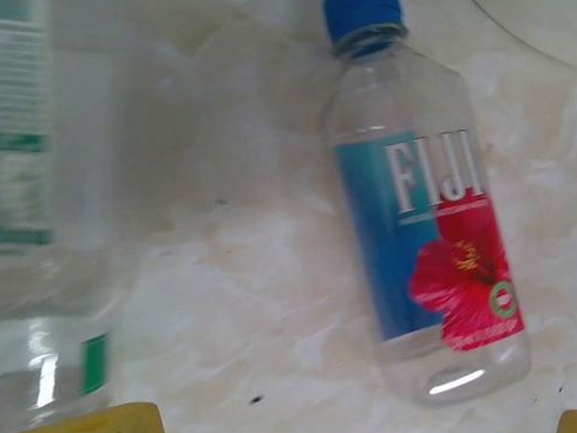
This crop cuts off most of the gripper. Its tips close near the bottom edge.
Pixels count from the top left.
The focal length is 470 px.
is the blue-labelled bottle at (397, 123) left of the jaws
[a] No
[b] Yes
[a]
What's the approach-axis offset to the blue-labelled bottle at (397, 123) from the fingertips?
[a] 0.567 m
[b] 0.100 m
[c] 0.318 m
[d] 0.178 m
[b]
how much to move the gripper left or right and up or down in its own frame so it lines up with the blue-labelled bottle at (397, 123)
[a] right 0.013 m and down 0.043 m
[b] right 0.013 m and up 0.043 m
[b]
